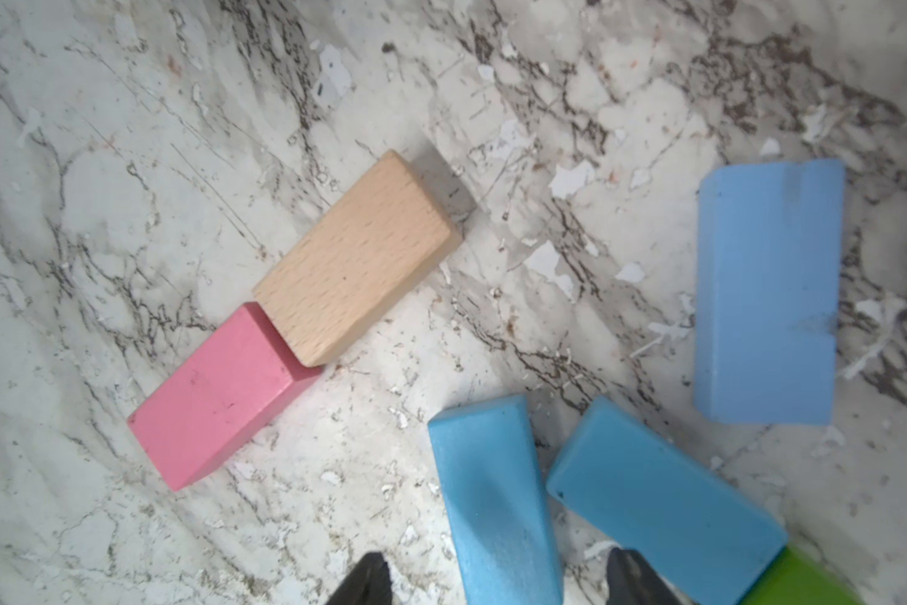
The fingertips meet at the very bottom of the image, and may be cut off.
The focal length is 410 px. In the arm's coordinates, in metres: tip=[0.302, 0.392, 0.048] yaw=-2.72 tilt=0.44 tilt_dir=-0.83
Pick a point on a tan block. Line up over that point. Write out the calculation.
Tan block: pixel (385, 234)
Spot straight below the gripper: (504, 526)
Error right in the picture ≈ -0.035 m
Error up in the picture ≈ 0.078 m
Picture right, in the arm's axes = (cos(yaw), sin(yaw)) = (cos(-2.72), sin(-2.72)) = (-0.912, -0.409)
Picture up, in the arm's axes = (-sin(yaw), cos(yaw)) = (0.409, -0.912)
Move = error right * picture right + error up * picture up = -0.035 * (-0.912, -0.409) + 0.078 * (0.409, -0.912) = (0.064, -0.057) m
Target = tip + move = (0.302, 0.392) + (0.064, -0.057) = (0.366, 0.335) m
Distance to move = sqrt(0.064^2 + (-0.057)^2) = 0.086 m
Lined up already (within 0.02 m)? 0.086 >= 0.02, so no
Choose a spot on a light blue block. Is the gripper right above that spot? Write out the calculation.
Light blue block: pixel (484, 444)
Spot straight below the gripper: (504, 526)
Error right in the picture ≈ -0.006 m
Error up in the picture ≈ 0.023 m
Picture right, in the arm's axes = (cos(yaw), sin(yaw)) = (cos(-2.72), sin(-2.72)) = (-0.912, -0.409)
Picture up, in the arm's axes = (-sin(yaw), cos(yaw)) = (0.409, -0.912)
Move = error right * picture right + error up * picture up = -0.006 * (-0.912, -0.409) + 0.023 * (0.409, -0.912) = (0.015, -0.019) m
Target = tip + move = (0.302, 0.392) + (0.015, -0.019) = (0.317, 0.373) m
Distance to move = sqrt(0.015^2 + (-0.019)^2) = 0.024 m
Lined up (within 0.02 m)? 0.024 >= 0.02, so no
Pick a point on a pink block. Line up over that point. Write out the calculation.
Pink block: pixel (238, 380)
Spot straight below the gripper: (504, 526)
Error right in the picture ≈ -0.084 m
Error up in the picture ≈ 0.037 m
Picture right, in the arm's axes = (cos(yaw), sin(yaw)) = (cos(-2.72), sin(-2.72)) = (-0.912, -0.409)
Picture up, in the arm's axes = (-sin(yaw), cos(yaw)) = (0.409, -0.912)
Move = error right * picture right + error up * picture up = -0.084 * (-0.912, -0.409) + 0.037 * (0.409, -0.912) = (0.092, 0.001) m
Target = tip + move = (0.302, 0.392) + (0.092, 0.001) = (0.394, 0.393) m
Distance to move = sqrt(0.092^2 + 0.001^2) = 0.092 m
Lined up already (within 0.02 m)? 0.092 >= 0.02, so no
